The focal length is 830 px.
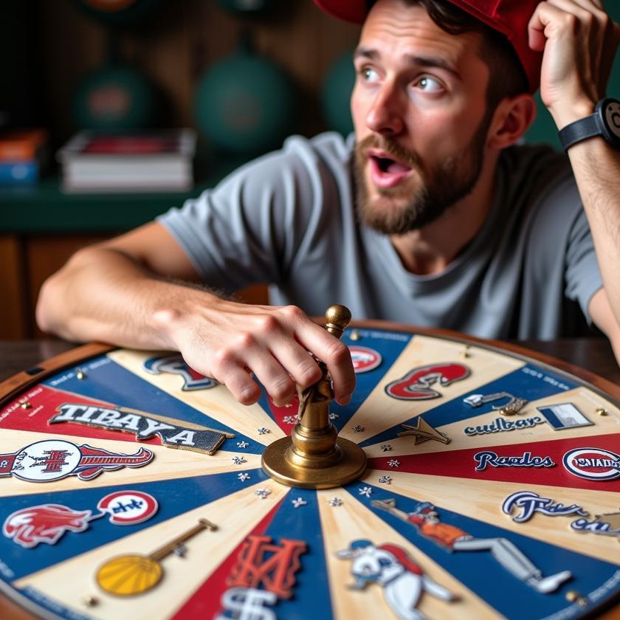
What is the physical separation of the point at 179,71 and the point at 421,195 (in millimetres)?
1960

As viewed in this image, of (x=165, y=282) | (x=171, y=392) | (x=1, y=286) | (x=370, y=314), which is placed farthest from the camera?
(x=1, y=286)

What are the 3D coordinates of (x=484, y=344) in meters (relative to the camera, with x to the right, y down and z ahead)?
(0.27, 0.05, 1.28)

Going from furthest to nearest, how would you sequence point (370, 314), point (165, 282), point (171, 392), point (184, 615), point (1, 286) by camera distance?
point (1, 286), point (370, 314), point (165, 282), point (171, 392), point (184, 615)

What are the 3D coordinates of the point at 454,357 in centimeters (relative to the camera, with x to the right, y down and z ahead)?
(21, 7, 122)

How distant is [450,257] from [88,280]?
29.1 inches

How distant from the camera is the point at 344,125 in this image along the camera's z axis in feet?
9.63

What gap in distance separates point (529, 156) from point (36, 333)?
1.77m

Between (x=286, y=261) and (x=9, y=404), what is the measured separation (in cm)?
81

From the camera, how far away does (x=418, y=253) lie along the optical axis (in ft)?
5.63

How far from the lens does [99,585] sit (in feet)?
2.34

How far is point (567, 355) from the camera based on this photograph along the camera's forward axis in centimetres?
130

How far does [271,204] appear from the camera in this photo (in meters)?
1.70

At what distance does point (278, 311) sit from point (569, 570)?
17.6 inches

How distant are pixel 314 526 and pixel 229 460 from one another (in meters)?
0.17

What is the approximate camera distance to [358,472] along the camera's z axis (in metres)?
0.91

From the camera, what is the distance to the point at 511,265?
5.49 feet

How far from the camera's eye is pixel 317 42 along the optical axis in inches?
124

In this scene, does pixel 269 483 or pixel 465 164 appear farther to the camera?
pixel 465 164

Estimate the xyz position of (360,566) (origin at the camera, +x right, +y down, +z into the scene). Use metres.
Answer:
(0.05, 0.23, 0.75)

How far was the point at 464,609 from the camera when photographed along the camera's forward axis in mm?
692

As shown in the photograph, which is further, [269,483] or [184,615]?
[269,483]

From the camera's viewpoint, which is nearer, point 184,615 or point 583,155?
point 184,615
